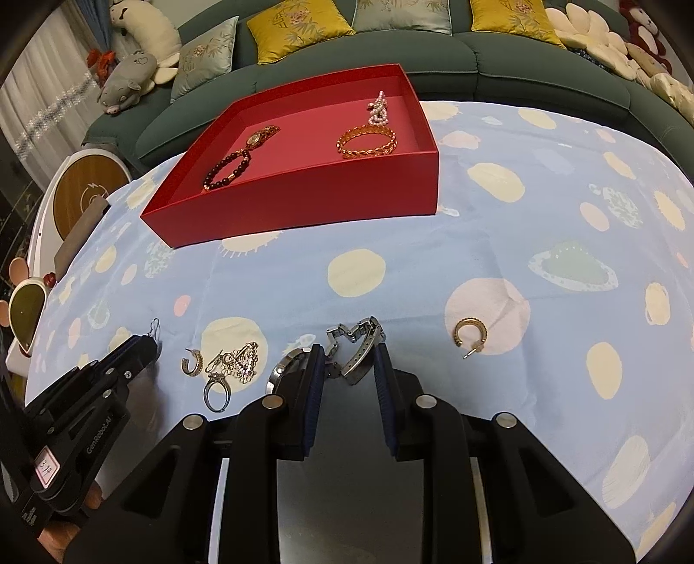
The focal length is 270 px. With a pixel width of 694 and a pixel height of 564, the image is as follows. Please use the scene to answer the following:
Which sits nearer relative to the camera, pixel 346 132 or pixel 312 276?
pixel 312 276

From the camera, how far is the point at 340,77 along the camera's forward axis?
0.270 m

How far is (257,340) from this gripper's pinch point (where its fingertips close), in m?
0.057

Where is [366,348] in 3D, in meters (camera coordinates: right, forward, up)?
(0.009, 0.126, -0.032)

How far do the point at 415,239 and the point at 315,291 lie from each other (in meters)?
0.069

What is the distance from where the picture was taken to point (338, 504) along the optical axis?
0.093 metres

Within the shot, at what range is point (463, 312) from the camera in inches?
5.13

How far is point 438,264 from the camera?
14.8cm

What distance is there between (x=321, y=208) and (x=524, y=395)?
0.161m

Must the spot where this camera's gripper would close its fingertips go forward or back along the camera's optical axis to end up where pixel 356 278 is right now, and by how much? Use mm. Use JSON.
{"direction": "forward", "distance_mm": 27}

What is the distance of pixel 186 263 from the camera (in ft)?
0.667

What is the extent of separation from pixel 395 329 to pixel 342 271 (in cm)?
4.9

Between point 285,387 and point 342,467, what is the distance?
0.180ft

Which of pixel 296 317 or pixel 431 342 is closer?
pixel 431 342

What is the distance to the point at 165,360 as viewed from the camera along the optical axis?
155 millimetres

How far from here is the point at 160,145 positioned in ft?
2.646

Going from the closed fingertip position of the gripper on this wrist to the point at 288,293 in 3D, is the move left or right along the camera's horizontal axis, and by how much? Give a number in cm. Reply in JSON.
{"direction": "left", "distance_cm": 3.7}

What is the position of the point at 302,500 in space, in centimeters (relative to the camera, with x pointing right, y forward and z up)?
(-2.2, 9.6, -10.6)

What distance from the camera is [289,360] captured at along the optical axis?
133mm

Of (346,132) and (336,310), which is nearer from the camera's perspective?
(336,310)

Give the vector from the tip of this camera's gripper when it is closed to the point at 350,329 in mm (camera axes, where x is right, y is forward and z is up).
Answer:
(1, 11, 11)

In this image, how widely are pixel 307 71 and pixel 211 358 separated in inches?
33.21

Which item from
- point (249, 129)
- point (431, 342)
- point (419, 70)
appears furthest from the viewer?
point (419, 70)

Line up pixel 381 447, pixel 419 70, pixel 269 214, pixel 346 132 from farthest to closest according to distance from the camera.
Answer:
pixel 419 70 > pixel 346 132 > pixel 269 214 > pixel 381 447

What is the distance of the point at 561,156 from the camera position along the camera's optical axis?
17.6cm

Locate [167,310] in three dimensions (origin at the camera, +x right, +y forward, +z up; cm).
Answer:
(-14.6, 18.0, -2.4)

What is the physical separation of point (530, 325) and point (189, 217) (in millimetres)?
242
